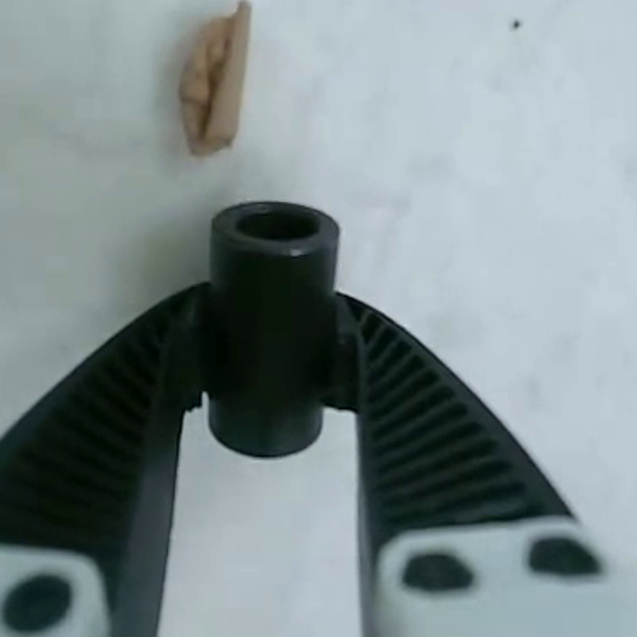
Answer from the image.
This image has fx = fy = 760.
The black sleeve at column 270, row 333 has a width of 2.1 cm.
